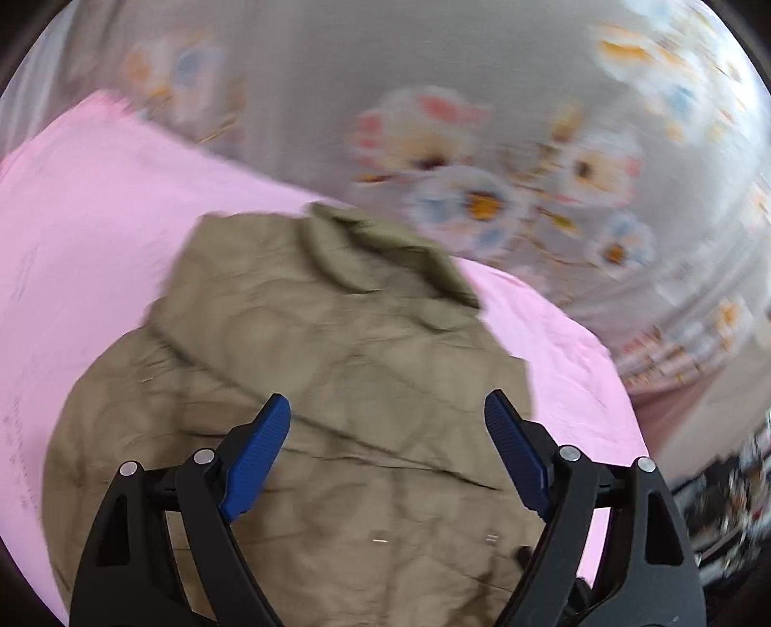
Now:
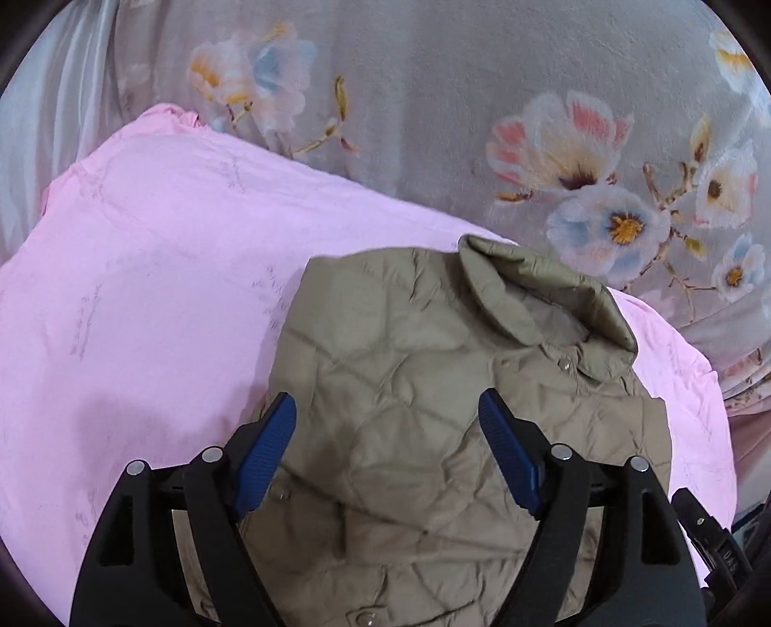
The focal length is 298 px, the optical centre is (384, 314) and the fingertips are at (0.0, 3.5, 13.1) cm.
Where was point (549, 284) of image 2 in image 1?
[388, 244]
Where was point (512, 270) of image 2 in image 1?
[353, 231]
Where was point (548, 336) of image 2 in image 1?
[386, 289]
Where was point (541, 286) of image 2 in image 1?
[382, 247]
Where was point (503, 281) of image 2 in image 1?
[348, 242]
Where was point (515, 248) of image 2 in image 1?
[353, 212]
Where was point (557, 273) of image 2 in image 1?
[394, 233]
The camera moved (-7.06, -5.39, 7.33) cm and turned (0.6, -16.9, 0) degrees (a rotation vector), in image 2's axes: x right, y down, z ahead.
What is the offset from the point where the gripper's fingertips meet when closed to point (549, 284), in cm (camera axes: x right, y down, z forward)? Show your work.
In image 1: (388, 244)
Lens distortion: too large to triangulate
Depth ≈ 30.3 cm
Right of the camera ≈ 18.9 cm
Down from the camera ≈ -3.4 cm
Offset = (right, down, depth) - fingertips = (18.9, -3.4, 30.3) - (0.0, 3.5, 13.1) = (18.9, -6.9, 17.2) cm
Would closing now pinch that exact spot? no
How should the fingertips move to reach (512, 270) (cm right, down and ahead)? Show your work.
In image 1: (353, 231)
Lens distortion: too large to triangulate
Depth ≈ 29.8 cm
Right of the camera ≈ 13.8 cm
Down from the camera ≈ -4.7 cm
Offset = (right, down, depth) - fingertips = (13.8, -4.7, 29.8) - (0.0, 3.5, 13.1) = (13.8, -8.2, 16.7) cm
Would closing now pinch that exact spot? no
